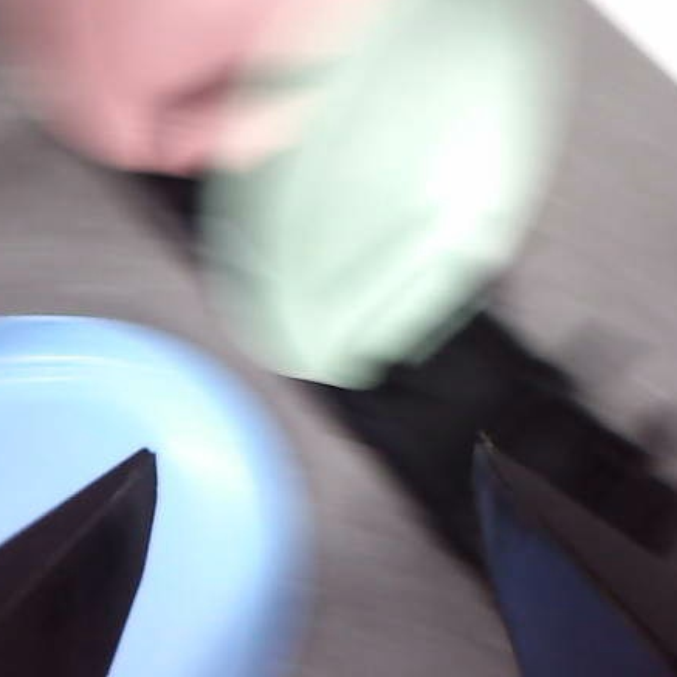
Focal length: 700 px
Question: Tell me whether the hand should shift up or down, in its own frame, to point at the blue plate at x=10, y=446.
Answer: In the gripper's own frame, the vertical direction toward the blue plate at x=10, y=446 is down.

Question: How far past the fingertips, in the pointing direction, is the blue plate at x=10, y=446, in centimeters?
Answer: It's 14.6 cm.

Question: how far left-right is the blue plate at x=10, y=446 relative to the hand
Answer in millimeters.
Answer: Roughly 127 mm to the left for the blue plate at x=10, y=446.

